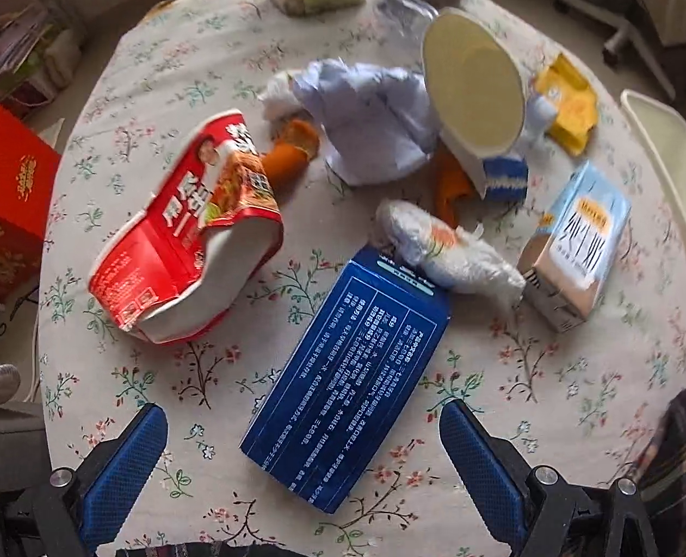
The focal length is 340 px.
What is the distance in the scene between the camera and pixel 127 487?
65mm

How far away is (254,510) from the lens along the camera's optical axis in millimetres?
160

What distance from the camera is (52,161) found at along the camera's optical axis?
19.47 inches

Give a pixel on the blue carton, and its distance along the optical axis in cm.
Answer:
(346,383), 14.4 cm

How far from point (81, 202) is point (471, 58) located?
31.4 centimetres

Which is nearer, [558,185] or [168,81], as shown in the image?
[558,185]

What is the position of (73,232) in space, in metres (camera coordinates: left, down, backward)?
(0.227, -0.047, -0.217)

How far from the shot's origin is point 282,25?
0.280 meters

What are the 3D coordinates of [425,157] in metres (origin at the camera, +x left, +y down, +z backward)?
(-0.054, -0.078, -0.202)

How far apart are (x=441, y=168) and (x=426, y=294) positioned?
9.7cm

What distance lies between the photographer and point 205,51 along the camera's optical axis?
27.3 centimetres

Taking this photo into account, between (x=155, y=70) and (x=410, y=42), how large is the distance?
265 millimetres

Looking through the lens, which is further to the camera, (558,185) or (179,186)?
(558,185)

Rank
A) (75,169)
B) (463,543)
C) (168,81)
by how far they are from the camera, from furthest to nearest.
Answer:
1. (168,81)
2. (75,169)
3. (463,543)

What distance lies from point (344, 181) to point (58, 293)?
24.4 centimetres

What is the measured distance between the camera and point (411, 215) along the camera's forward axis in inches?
7.27

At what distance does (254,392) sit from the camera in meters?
0.181

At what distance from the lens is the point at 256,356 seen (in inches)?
7.37
